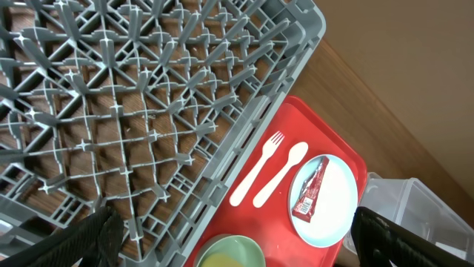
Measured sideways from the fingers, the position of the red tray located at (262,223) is 5 cm right.
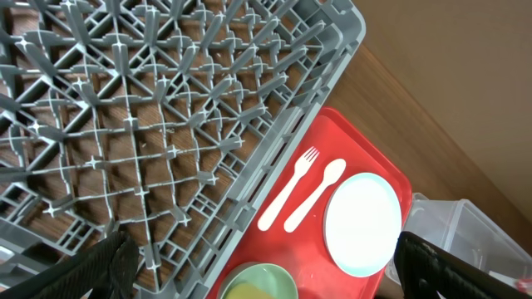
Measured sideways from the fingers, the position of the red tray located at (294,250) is 5 cm right.
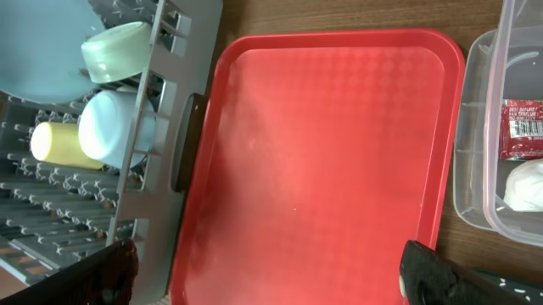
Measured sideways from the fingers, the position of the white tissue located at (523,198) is 20 cm right.
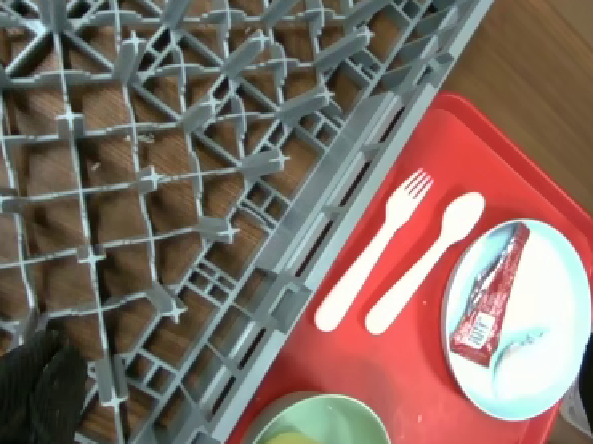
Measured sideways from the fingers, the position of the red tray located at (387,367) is 5 cm right.
